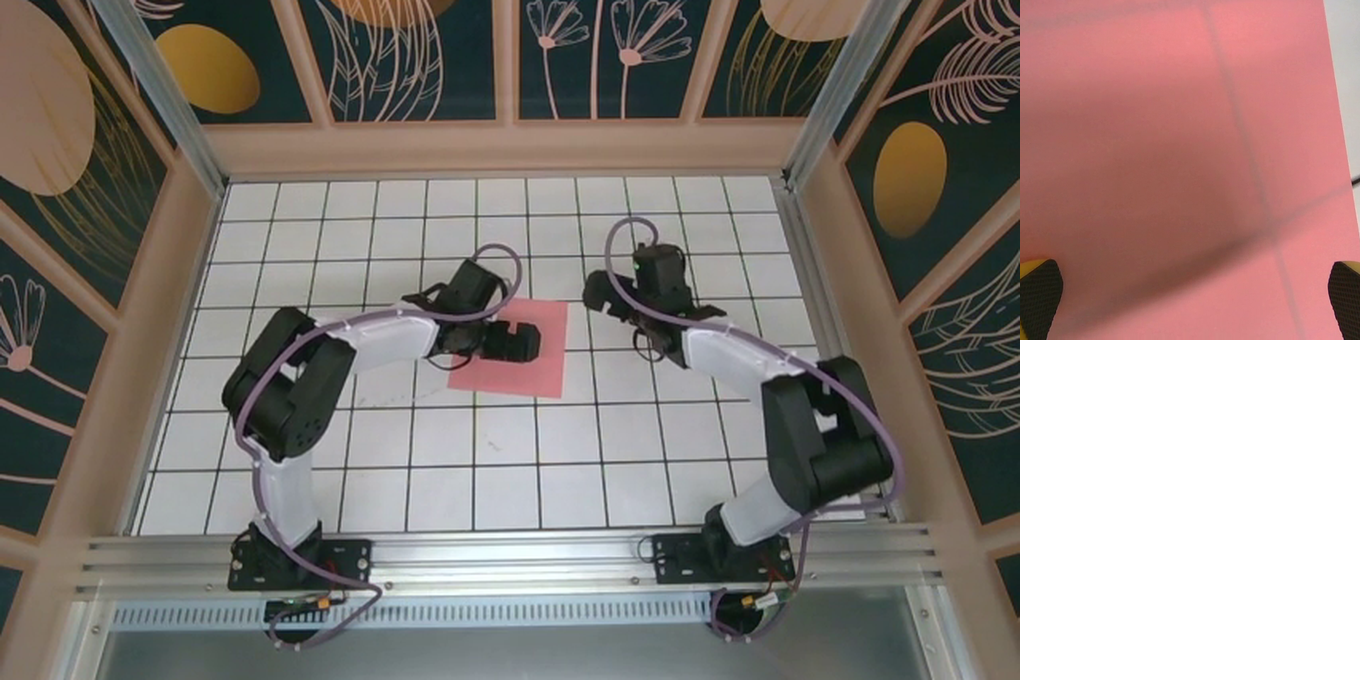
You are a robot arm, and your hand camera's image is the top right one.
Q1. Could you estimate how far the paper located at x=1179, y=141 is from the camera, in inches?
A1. 4.4 in.

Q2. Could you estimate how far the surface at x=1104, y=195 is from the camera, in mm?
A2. 101 mm.

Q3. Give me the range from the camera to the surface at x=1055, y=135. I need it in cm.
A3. 9.6 cm.

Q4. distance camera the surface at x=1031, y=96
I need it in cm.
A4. 9.3 cm.

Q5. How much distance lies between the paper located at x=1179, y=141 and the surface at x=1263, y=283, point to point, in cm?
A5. 7.3 cm.

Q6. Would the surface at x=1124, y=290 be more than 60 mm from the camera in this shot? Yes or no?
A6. Yes.

